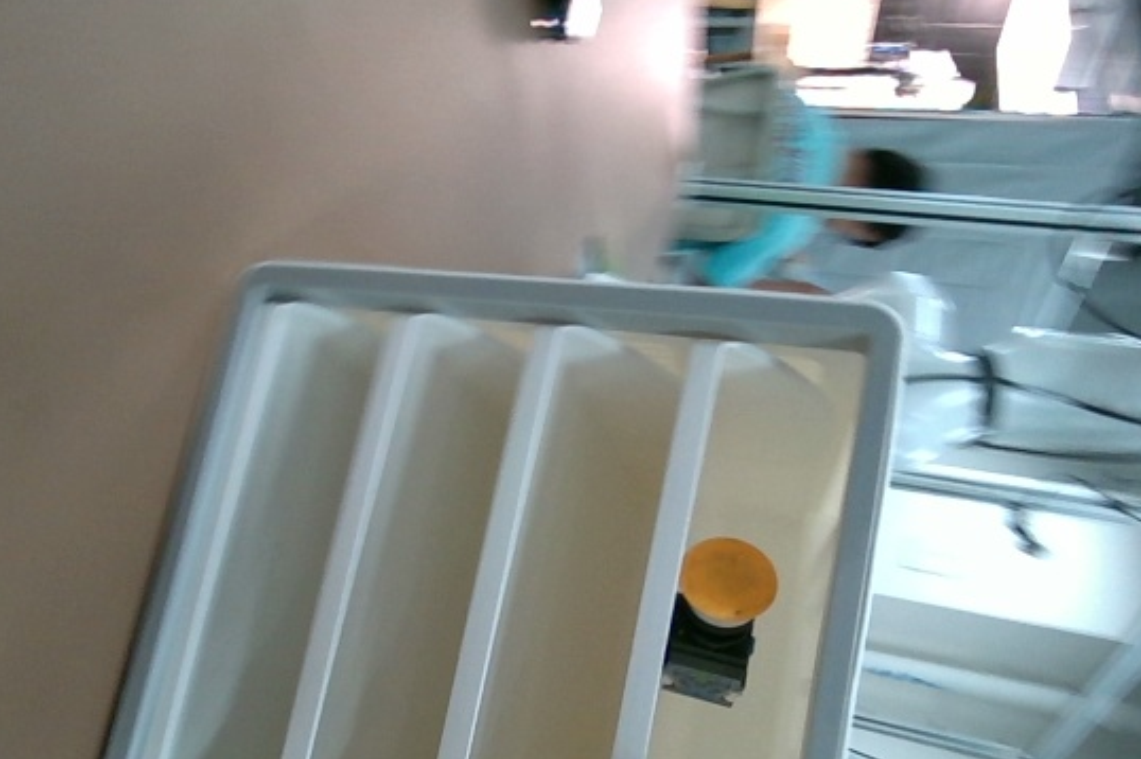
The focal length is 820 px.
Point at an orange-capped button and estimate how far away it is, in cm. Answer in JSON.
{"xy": [726, 603], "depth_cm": 32.1}
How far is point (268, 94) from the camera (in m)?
0.382
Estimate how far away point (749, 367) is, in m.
0.329
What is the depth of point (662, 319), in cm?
32.6
